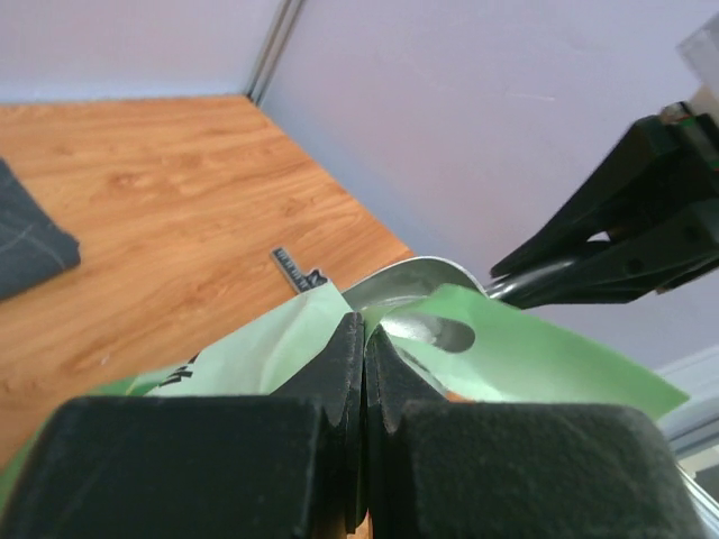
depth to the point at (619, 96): 0.616 meters
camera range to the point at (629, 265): 0.216 meters
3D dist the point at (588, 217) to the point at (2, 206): 0.501 meters
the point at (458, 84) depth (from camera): 0.712 meters
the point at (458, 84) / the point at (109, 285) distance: 0.588 meters
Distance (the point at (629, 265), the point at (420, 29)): 0.634 meters
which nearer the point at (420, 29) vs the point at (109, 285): the point at (109, 285)
